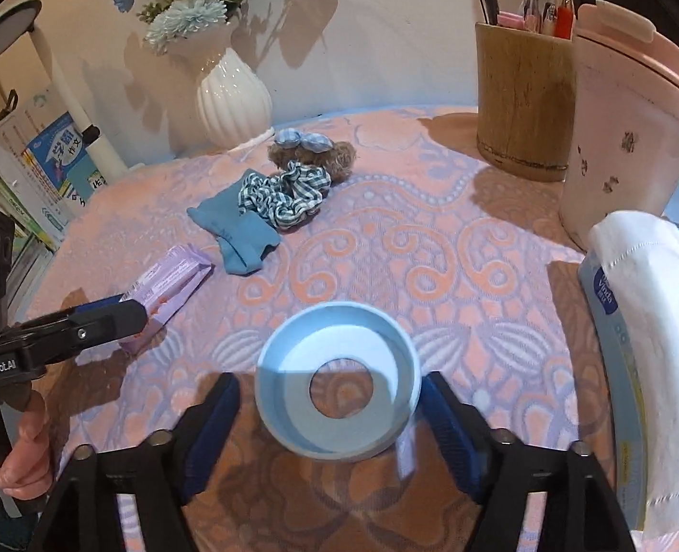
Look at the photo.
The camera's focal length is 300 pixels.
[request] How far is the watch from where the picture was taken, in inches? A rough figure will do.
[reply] I can't spot any watch.
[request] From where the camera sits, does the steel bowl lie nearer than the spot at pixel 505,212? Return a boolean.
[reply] I'd need a view that shows the steel bowl, and this one doesn't.
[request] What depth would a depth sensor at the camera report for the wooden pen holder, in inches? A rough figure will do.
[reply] Close to 6 in.
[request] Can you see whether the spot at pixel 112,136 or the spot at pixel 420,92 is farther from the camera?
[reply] The spot at pixel 112,136 is farther.
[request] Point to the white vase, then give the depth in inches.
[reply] 234,99, 11 in
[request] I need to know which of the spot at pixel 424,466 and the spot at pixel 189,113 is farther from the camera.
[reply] The spot at pixel 189,113, I'd say.
